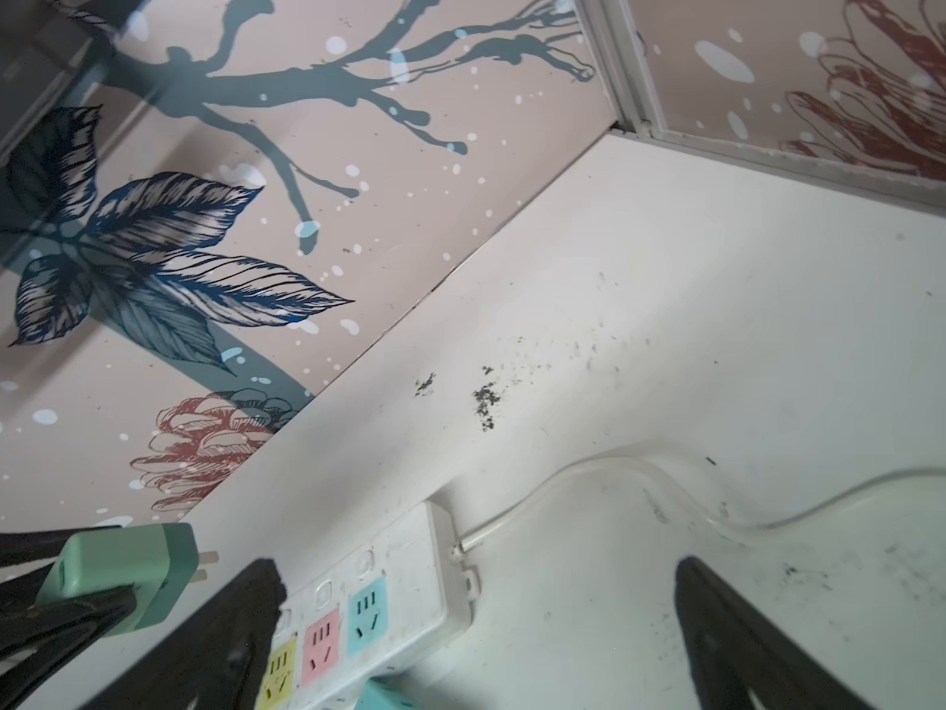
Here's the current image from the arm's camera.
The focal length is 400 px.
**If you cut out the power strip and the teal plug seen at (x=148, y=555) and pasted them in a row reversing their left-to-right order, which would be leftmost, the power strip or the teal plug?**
the power strip

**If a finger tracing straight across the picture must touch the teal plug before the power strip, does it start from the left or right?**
left

